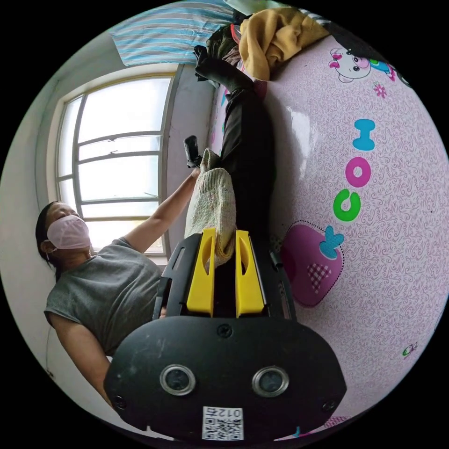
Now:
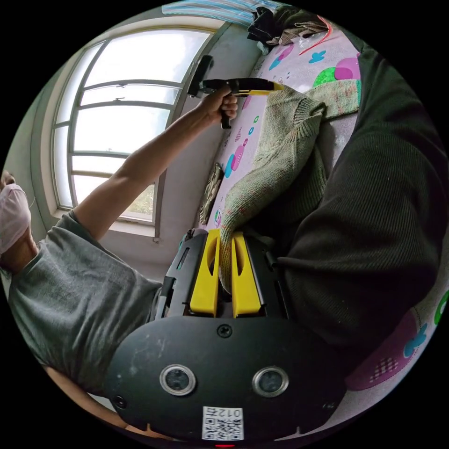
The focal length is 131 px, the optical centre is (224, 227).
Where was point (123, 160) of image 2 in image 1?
[128, 201]
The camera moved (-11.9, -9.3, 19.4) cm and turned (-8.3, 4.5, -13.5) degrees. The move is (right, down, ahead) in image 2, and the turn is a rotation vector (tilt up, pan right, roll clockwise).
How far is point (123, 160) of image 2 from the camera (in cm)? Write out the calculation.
Match in image 1: (128, 201)
Lens distortion: too large to triangulate
Depth: about 134.6 cm
